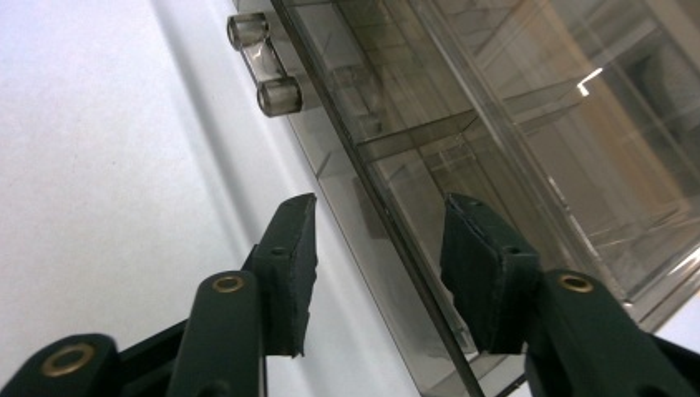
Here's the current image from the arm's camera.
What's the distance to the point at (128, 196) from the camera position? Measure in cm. approx. 16.6 centimetres
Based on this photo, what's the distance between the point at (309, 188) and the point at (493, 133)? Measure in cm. approx. 12.2 centimetres
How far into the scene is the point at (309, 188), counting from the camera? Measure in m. approx. 0.195 metres
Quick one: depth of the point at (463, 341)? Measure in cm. approx. 9.1 centimetres
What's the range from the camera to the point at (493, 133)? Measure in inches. approx. 3.5 inches
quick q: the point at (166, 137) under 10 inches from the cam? yep
